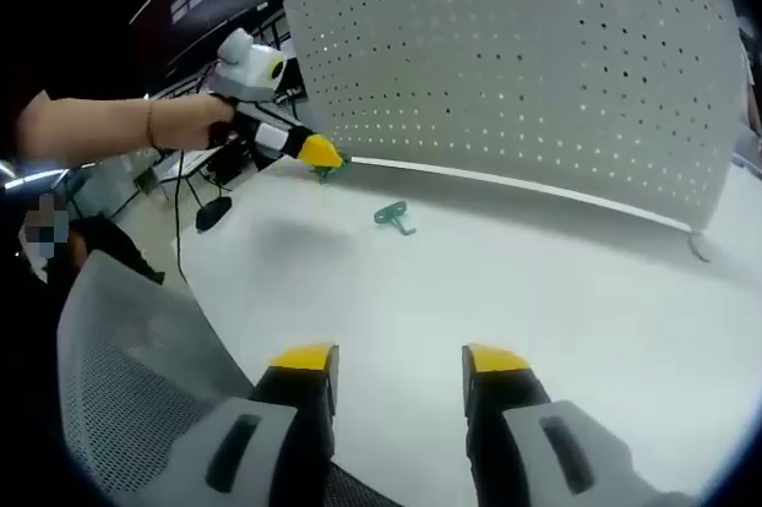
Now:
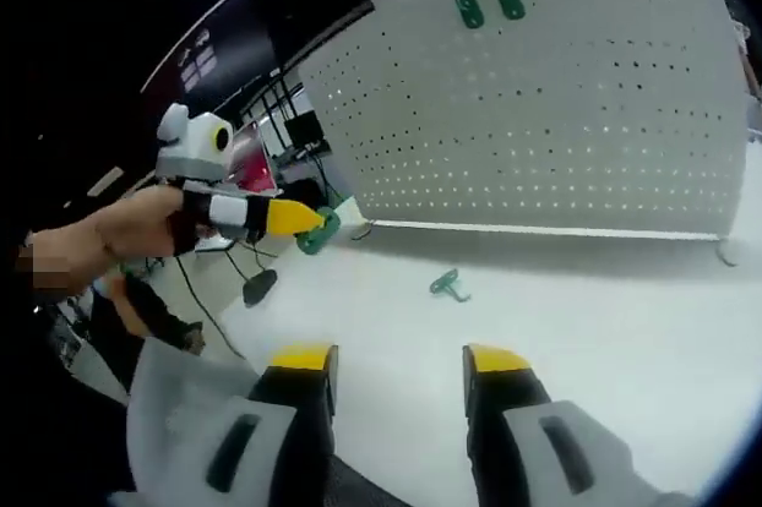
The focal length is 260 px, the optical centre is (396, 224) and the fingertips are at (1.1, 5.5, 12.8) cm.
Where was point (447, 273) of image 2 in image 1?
[394, 204]
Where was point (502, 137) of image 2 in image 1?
[478, 81]
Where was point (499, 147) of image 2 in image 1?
[474, 91]
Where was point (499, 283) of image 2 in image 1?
[451, 223]
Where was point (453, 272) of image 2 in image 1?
[401, 204]
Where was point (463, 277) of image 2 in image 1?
[412, 212]
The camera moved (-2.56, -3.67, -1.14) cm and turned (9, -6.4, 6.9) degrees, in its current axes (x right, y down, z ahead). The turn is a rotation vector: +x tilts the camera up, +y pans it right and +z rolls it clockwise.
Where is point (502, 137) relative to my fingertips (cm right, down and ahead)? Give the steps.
Match in image 1: (478, 81)
Lens distortion: too large to triangulate
Depth by eye ≈ 29.9 cm
Right of the camera ≈ 13.6 cm
Down from the camera ≈ -11.1 cm
Offset = (right, down, depth) − fingertips = (13.6, -11.1, 29.9) − (1.1, 5.5, 12.8) = (12.5, -16.6, 17.1) cm
If I closed now, would that point be between the fingertips? no
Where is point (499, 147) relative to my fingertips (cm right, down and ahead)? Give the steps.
Match in image 1: (474, 91)
Lens distortion: too large to triangulate
Depth by eye ≈ 31.0 cm
Right of the camera ≈ 13.4 cm
Down from the camera ≈ -10.1 cm
Offset = (right, down, depth) − fingertips = (13.4, -10.1, 31.0) − (1.1, 5.5, 12.8) = (12.3, -15.6, 18.2) cm
If I closed now, would that point be between the fingertips? no
